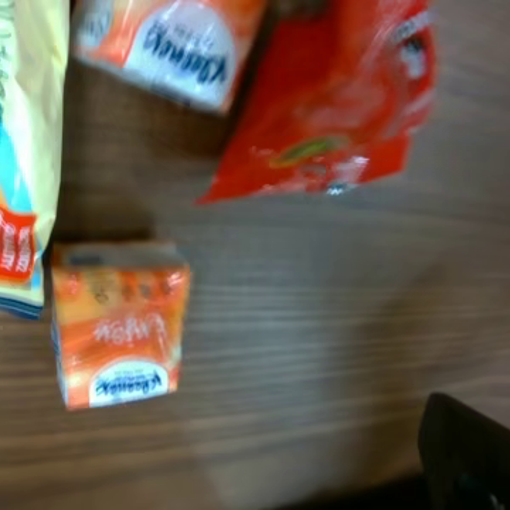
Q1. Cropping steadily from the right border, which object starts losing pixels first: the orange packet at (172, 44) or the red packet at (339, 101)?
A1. the red packet

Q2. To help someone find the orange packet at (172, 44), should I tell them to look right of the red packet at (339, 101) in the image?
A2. no

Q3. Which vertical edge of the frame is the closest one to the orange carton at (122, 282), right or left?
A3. left

